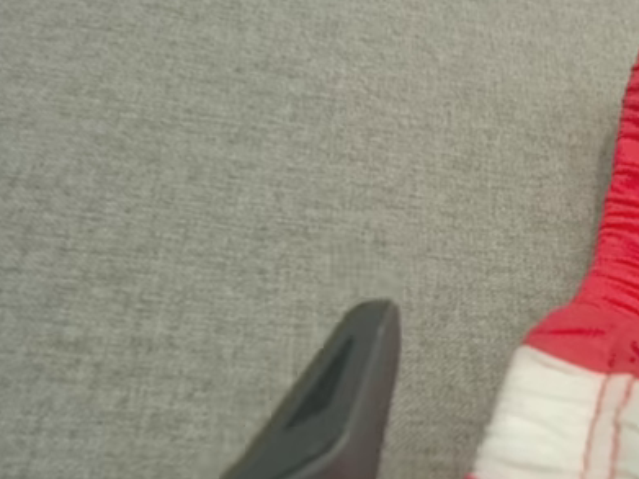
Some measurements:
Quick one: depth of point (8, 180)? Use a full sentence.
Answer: The z-distance from the camera to point (8, 180) is 17.9 centimetres.
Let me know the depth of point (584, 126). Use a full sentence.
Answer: The camera is separated from point (584, 126) by 20.8 centimetres.
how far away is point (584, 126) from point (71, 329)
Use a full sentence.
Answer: A straight line from point (71, 329) to point (584, 126) would be 13.3 centimetres long.
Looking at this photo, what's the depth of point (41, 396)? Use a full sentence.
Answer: Point (41, 396) lies at roughly 14.8 centimetres from the camera.
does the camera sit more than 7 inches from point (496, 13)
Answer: yes
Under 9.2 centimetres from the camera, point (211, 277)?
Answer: no
